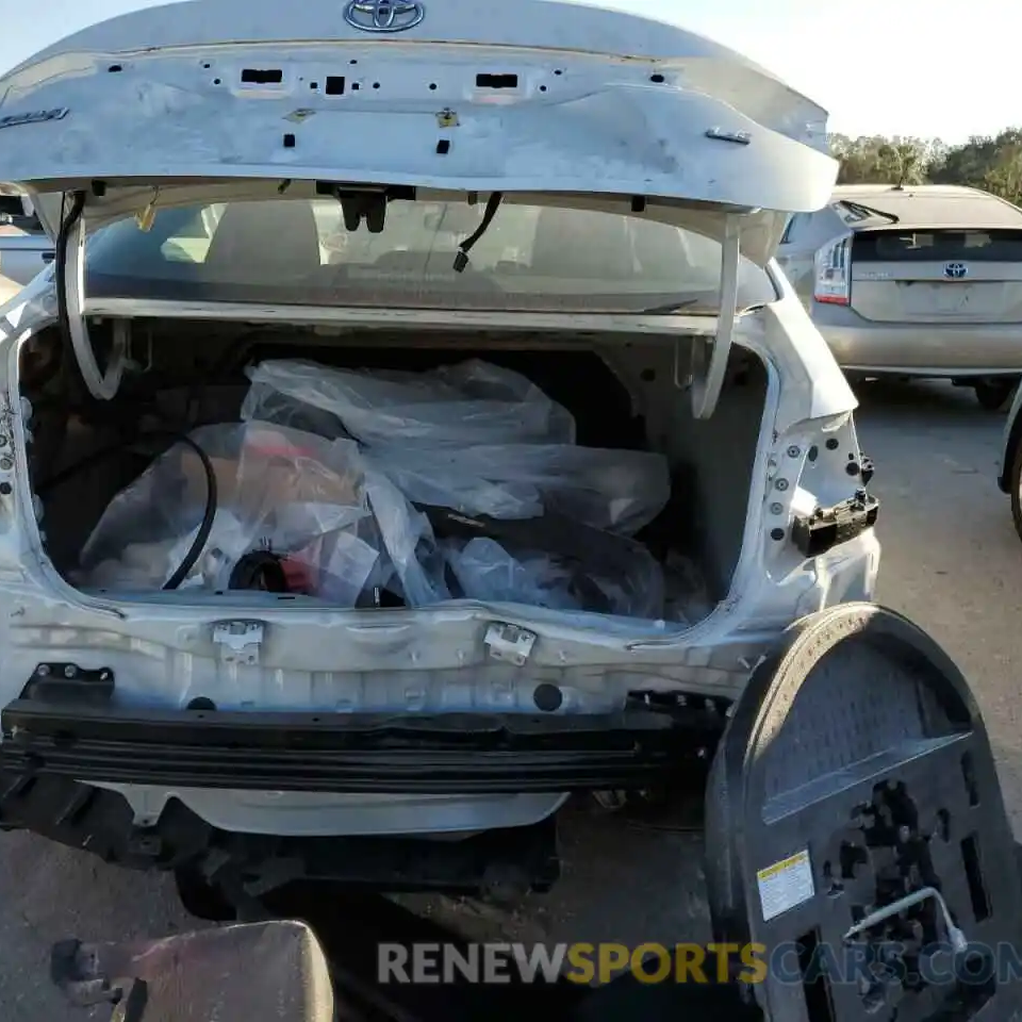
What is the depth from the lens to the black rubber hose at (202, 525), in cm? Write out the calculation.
Edges: (187, 435), (175, 589)
Actual size parallel to the image plane ≈ 38.2 cm
Size in the image = √((187 − 175)² + (589 − 435)²) = 154 px
Focal length ≈ 1050 px
Distance = focal length × actual size ÷ size in the image = 1050 × 38.2 ÷ 154 = 260.5 cm
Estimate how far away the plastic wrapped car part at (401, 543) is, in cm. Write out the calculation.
Edges: (367, 464), (416, 605)
Actual size parallel to the image plane ≈ 36.5 cm
Size in the image = √((416 − 367)² + (605 − 464)²) = 149 px
Distance = focal length × actual size ÷ size in the image = 1050 × 36.5 ÷ 149 = 257.2 cm
